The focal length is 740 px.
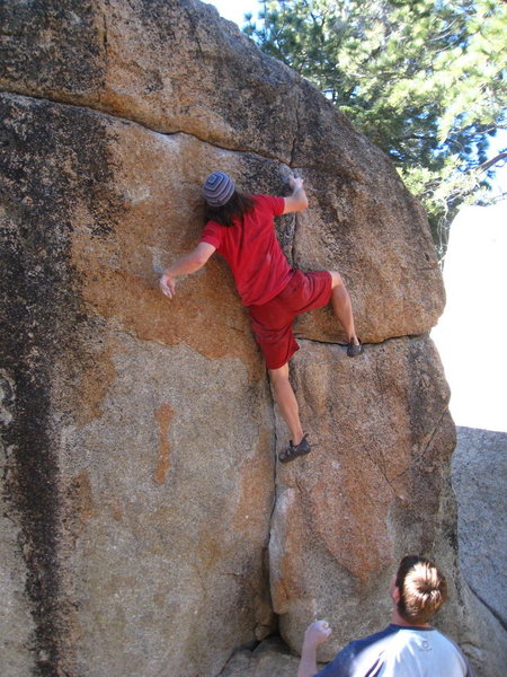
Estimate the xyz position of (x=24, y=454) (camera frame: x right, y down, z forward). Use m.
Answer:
(-0.99, 0.50, 3.18)

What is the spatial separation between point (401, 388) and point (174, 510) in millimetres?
1536

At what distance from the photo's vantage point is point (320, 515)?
388cm

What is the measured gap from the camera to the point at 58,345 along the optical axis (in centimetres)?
327

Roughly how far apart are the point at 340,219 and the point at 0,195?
6.13ft

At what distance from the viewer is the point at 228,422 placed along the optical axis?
3727mm

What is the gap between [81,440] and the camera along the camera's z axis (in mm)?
3303

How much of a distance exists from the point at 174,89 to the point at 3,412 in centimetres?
175

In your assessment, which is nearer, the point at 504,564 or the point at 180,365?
the point at 180,365

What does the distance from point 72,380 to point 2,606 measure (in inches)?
39.4

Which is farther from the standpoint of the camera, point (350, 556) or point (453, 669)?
point (350, 556)

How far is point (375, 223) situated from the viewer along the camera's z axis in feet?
14.1

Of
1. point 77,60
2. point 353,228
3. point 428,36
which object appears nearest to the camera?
point 77,60

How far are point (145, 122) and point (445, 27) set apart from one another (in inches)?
340

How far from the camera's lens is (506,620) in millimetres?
4953

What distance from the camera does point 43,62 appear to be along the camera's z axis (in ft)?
10.8

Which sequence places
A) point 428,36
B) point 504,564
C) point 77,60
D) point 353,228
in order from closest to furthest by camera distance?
point 77,60
point 353,228
point 504,564
point 428,36

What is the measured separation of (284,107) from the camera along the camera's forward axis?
4.02m

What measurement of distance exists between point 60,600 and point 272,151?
2.47 metres

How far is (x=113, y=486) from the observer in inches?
132

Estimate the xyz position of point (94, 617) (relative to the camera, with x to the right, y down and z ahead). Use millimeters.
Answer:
(-717, 1254, 3311)

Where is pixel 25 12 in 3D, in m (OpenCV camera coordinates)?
(-1.02, -1.45, 3.28)

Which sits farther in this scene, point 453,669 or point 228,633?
point 228,633
